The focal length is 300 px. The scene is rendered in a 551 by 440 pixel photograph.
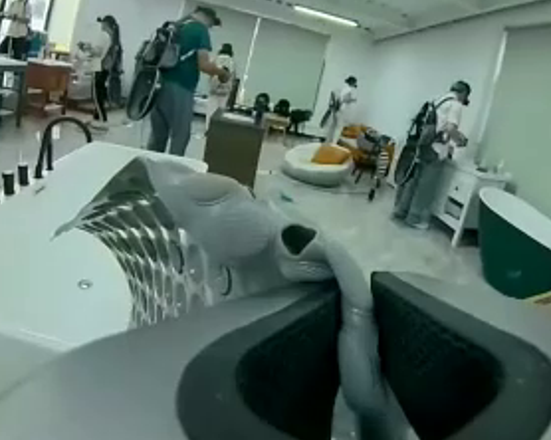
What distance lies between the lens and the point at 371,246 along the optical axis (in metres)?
2.584

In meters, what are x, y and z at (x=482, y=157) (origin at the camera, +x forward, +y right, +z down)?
(2.960, 2.431, -0.632)

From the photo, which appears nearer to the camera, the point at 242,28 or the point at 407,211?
the point at 407,211

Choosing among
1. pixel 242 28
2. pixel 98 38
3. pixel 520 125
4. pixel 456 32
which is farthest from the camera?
pixel 242 28

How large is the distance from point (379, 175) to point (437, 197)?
1.293 m

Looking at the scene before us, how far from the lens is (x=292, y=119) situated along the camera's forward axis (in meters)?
5.440

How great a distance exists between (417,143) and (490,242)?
1.183m

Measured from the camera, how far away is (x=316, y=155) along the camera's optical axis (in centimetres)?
413.2

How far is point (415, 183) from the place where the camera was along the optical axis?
2.920 metres

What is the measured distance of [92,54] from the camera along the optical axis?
12.654ft

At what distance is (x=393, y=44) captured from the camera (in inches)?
185.02

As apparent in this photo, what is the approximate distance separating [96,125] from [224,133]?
257.6 centimetres

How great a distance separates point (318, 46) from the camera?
4729mm

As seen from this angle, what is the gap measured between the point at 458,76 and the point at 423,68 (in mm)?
924

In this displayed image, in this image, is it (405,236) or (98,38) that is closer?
(405,236)

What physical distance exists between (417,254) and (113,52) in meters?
4.603

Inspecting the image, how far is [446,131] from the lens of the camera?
2492 millimetres

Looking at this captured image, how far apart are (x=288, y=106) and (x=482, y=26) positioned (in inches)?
141.08

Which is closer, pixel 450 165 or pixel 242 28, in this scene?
pixel 450 165

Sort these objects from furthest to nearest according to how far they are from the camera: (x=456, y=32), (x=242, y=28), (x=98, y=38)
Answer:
(x=242, y=28) > (x=98, y=38) > (x=456, y=32)

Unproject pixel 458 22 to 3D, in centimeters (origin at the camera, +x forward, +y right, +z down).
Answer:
(309.8, 256.2, -274.2)

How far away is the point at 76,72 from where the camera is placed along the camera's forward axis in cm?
398.8

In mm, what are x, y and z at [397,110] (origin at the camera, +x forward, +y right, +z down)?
(4683, 2105, -1877)
